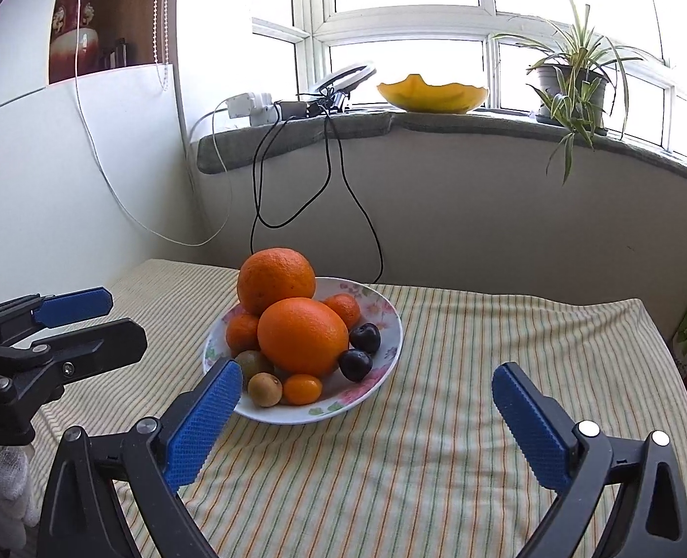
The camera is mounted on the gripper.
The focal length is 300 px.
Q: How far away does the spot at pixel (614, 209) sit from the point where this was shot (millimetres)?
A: 350
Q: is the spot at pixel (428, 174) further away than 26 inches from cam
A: No.
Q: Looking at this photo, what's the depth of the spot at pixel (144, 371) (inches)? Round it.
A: 11
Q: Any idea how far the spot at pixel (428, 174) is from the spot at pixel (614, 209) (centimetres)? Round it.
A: 34
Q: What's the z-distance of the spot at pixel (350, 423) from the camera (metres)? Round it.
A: 0.21
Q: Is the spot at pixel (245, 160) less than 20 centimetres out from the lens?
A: No.
